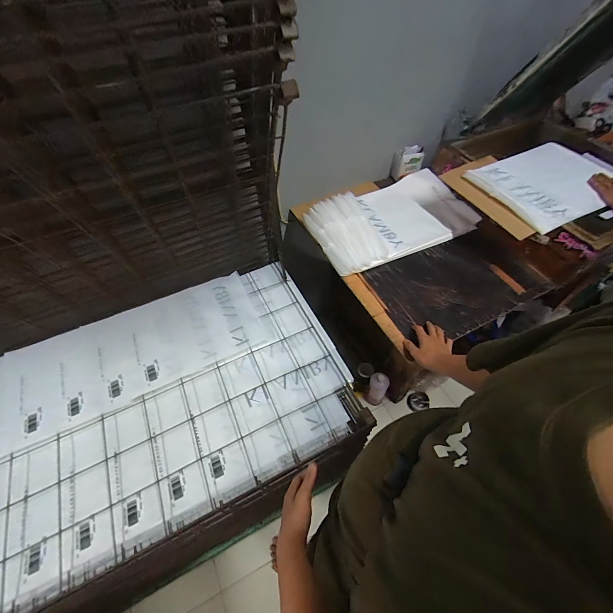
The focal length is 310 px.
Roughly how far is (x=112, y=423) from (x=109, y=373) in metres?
0.136

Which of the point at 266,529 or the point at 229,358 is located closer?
the point at 229,358

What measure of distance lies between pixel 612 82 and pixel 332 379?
6.139 feet

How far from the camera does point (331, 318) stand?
4.789ft

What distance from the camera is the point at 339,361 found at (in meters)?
0.855

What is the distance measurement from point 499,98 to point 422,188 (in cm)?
33.0

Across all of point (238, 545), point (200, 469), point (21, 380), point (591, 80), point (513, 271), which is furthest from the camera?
point (591, 80)

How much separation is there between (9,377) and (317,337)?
32.74 inches

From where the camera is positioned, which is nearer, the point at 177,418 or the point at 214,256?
the point at 177,418

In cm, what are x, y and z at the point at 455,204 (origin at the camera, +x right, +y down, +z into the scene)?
(53.8, -36.6, 110.6)

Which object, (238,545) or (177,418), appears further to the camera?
(238,545)

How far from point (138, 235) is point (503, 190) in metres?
1.043

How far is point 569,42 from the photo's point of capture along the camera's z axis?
80.8 cm

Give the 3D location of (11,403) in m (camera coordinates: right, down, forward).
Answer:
(-0.758, 0.248, 0.789)

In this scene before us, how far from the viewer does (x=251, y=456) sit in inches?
28.29

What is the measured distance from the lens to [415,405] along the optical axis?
1446 millimetres

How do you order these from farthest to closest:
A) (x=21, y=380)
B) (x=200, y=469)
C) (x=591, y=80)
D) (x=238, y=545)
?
(x=591, y=80)
(x=238, y=545)
(x=21, y=380)
(x=200, y=469)

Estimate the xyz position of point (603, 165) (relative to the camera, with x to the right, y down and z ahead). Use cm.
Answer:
(97.9, -46.5, 101.2)

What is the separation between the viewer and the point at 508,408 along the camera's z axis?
9.34 inches

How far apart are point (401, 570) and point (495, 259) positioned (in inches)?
38.39

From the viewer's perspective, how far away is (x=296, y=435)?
0.743 metres

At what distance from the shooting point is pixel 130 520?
656 mm

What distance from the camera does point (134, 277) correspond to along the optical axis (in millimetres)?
865
